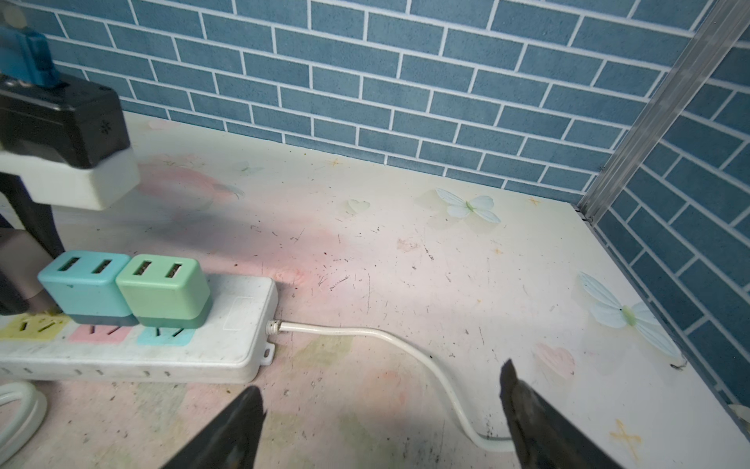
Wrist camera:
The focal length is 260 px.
- After turning the image a quarter turn counterclockwise, would the light blue plug near (79, 276) sit above or below the white power strip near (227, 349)?
- below
- If the light blue plug near (79, 276) and the white power strip were packed into a tray keeping their left-to-right order from the photo, which end would the white power strip go in, right or left?
- right
- If this image were split down the middle into two tiles, which tile would hold the teal plug near (162, 284), right or left?
- left
- From the camera's view, if a tape measure were pulled out from the gripper to reach the teal plug near (162, 284), which way would it extend, right or left?
- left
